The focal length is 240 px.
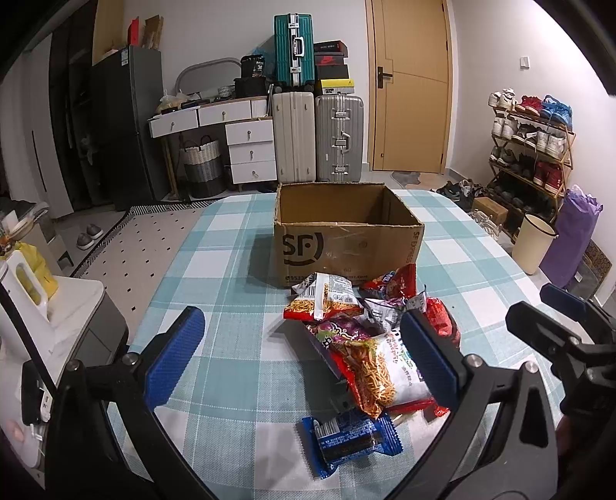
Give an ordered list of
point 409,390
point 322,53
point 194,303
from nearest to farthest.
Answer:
point 409,390 < point 194,303 < point 322,53

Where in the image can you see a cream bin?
[533, 242]

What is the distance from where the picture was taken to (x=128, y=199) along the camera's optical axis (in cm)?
200.7

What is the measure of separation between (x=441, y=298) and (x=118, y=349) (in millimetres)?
870

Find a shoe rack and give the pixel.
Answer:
(531,153)

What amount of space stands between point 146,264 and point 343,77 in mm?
2048

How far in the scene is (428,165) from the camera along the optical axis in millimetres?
2633

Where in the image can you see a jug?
(27, 284)

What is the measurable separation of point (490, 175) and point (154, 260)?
314.5 cm

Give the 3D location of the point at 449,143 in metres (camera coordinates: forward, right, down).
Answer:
(2.492, 1.928, -1.295)

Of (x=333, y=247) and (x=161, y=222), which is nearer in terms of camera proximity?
(x=333, y=247)

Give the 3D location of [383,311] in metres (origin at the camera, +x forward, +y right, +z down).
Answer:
(0.271, 0.099, 0.086)

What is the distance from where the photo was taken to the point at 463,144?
7.515 feet

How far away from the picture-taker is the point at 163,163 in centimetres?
201.7

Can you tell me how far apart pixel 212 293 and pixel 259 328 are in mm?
121

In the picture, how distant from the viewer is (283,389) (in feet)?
0.84

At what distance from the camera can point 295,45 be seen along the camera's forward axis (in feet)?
4.35

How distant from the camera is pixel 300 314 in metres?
0.29

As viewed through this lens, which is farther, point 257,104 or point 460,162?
point 460,162

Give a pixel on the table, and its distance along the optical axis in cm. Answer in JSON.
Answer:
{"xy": [216, 292], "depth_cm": 40.1}

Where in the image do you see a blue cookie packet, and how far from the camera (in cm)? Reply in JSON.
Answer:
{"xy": [348, 440], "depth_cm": 16.8}

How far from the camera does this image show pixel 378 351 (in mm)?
202
